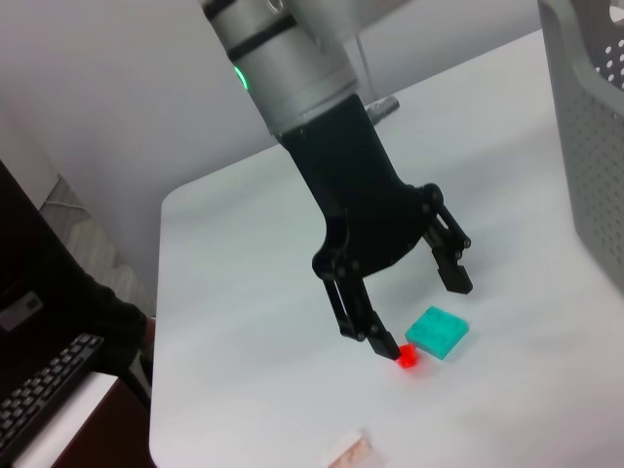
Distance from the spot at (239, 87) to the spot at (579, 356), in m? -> 0.506 meters
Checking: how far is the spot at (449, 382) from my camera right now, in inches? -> 15.2 inches
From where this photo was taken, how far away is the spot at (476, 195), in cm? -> 51.8 centimeters
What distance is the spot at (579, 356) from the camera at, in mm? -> 366 millimeters
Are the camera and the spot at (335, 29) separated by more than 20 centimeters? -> yes
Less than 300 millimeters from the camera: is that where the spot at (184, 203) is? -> no
